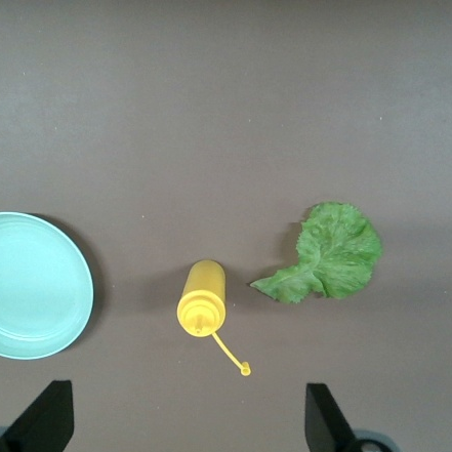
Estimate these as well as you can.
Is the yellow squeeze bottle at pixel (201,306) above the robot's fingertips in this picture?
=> yes
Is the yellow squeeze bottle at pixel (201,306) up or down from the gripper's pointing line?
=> down
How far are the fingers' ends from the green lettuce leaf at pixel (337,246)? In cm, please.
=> approximately 37.9 centimeters
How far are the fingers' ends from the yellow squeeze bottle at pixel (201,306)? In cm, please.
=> approximately 21.0 centimeters
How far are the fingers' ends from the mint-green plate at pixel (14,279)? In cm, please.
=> approximately 44.2 centimeters
